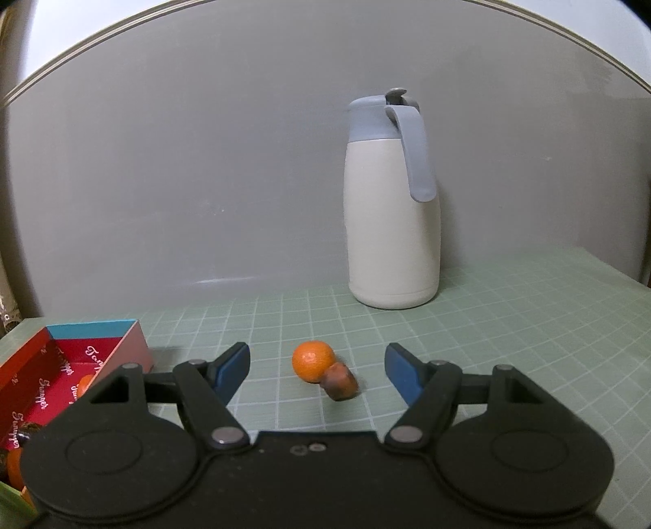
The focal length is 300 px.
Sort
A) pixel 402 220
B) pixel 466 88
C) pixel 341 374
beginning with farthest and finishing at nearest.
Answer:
1. pixel 466 88
2. pixel 402 220
3. pixel 341 374

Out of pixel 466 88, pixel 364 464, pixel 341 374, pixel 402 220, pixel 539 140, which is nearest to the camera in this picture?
pixel 364 464

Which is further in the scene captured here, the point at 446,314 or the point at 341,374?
the point at 446,314

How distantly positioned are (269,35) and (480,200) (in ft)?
1.476

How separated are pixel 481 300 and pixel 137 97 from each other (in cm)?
62.3

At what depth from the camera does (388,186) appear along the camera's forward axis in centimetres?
31.6

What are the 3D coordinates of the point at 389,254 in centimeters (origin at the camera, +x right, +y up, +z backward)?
(8.1, 2.7, -34.5)

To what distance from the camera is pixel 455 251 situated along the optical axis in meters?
0.487

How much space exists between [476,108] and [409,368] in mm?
504

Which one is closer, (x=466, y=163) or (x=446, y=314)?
(x=446, y=314)

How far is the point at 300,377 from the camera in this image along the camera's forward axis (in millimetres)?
254

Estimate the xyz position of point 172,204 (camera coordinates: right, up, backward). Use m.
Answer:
(-0.240, 0.119, -0.437)

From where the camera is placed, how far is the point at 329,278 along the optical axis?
48.9 cm

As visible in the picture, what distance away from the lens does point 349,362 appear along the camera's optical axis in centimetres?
28.4

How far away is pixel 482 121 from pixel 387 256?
328mm

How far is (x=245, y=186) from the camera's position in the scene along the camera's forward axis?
1.439 feet

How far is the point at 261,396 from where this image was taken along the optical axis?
0.246 meters

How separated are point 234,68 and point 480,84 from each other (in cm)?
41.8

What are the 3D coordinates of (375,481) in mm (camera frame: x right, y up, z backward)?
(10, -36, -44)

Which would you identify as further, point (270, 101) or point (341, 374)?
point (270, 101)

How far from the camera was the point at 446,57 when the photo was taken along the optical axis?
0.378m

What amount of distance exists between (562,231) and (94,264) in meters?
0.959

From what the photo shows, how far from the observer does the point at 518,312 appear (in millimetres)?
318
